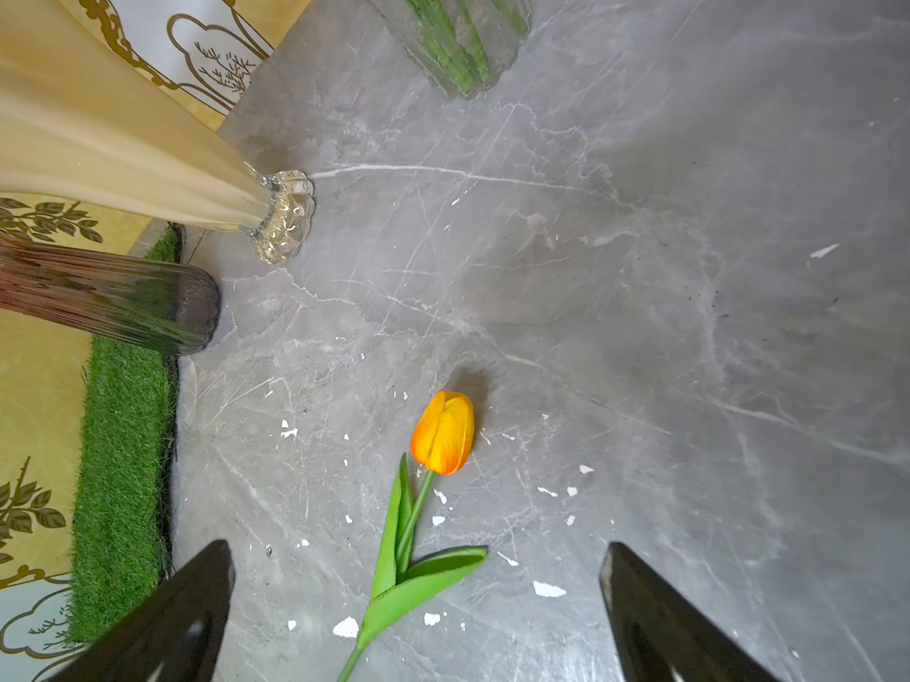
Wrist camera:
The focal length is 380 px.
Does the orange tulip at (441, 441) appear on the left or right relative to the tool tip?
right
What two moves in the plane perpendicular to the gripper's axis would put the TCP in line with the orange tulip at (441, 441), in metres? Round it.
right 0.02 and down 0.05
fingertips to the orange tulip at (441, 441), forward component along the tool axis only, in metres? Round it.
0.11
